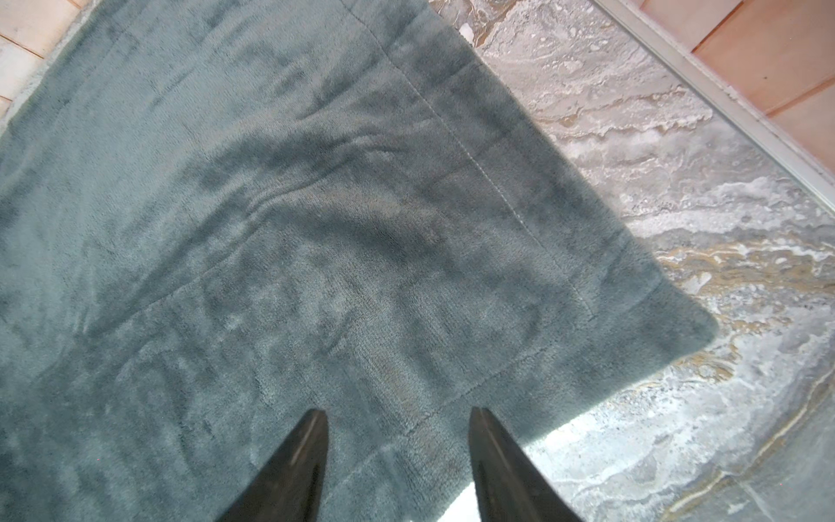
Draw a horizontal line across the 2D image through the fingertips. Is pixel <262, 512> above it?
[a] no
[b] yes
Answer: [a] no
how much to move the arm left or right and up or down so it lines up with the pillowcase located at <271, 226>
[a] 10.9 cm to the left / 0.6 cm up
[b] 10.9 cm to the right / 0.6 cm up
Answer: [a] 10.9 cm to the left / 0.6 cm up
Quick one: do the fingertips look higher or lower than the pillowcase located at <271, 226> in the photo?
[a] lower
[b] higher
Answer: [a] lower
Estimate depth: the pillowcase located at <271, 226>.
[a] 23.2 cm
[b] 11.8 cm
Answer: [a] 23.2 cm
